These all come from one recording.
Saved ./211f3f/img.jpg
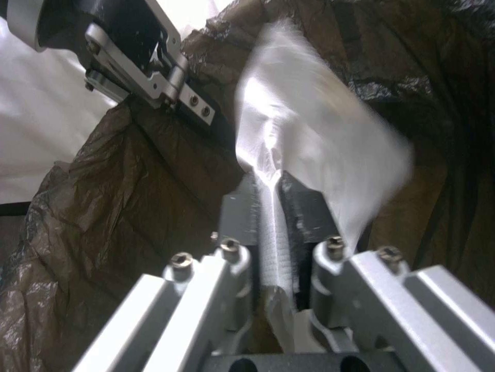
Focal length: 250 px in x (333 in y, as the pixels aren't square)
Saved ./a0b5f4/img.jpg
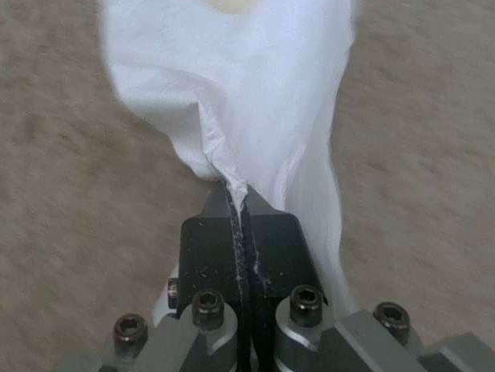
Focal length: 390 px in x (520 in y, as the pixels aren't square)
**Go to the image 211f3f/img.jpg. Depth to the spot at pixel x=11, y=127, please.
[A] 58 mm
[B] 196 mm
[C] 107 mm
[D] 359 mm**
[D]

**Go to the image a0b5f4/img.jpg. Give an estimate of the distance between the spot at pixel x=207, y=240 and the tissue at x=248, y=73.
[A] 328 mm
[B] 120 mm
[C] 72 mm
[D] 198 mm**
[C]

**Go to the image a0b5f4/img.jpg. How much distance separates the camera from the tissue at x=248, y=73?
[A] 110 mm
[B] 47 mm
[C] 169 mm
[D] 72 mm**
[C]

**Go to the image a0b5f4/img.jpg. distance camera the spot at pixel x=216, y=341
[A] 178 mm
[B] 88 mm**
[B]

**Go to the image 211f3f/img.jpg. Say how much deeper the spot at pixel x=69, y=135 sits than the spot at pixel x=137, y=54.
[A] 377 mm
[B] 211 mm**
[B]

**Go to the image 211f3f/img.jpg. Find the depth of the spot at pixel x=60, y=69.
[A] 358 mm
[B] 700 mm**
[A]

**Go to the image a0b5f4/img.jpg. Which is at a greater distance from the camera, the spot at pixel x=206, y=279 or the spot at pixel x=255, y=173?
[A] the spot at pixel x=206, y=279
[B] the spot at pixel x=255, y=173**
[B]

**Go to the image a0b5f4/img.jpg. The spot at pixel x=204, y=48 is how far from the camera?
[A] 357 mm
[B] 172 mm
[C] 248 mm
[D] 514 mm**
[B]

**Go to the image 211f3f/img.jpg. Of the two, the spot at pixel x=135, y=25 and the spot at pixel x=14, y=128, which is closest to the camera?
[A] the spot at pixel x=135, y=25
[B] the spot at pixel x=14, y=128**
[A]

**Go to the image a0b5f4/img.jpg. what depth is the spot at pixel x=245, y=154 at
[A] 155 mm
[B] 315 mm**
[A]

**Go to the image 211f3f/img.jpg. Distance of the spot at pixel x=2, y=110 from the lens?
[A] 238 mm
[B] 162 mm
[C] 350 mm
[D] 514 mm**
[C]

